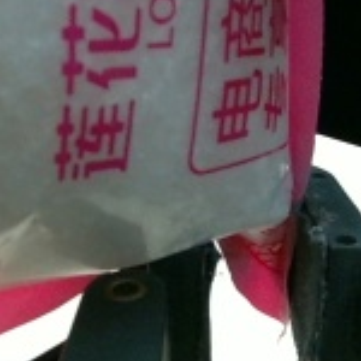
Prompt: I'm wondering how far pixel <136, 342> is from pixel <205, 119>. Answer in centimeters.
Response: Approximately 2.9 cm.

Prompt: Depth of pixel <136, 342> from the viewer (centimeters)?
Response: It's roughly 6.2 cm from the lens.

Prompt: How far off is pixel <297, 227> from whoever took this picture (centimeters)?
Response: The depth is 8.7 cm.

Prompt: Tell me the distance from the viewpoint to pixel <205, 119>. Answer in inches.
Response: Estimated at 2.7 in.

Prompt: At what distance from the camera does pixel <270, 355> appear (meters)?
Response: 0.189 m.

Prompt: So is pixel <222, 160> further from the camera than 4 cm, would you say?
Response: Yes.

